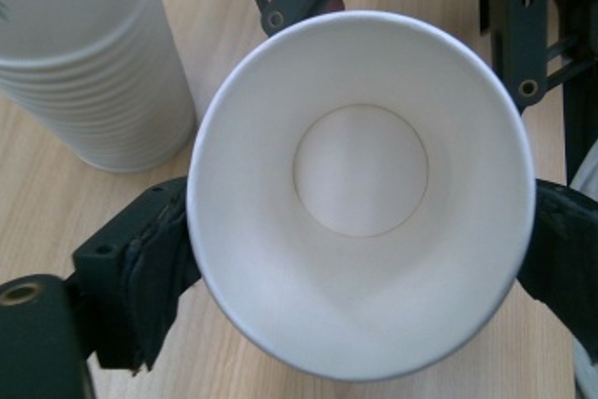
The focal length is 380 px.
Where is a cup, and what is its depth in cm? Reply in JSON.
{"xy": [363, 177], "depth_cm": 12.7}
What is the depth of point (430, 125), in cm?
10.5
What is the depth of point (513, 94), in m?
0.108
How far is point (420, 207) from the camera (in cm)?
12.0
